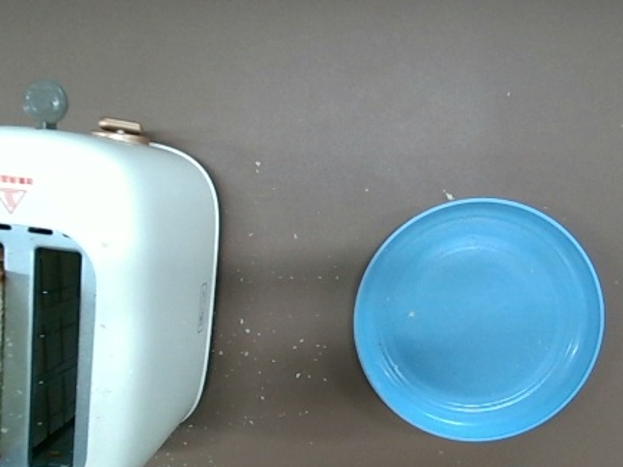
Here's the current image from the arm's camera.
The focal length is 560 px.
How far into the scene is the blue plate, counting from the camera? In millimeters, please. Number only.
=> 459
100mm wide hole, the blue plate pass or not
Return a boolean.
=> False
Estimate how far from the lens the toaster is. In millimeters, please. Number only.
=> 289
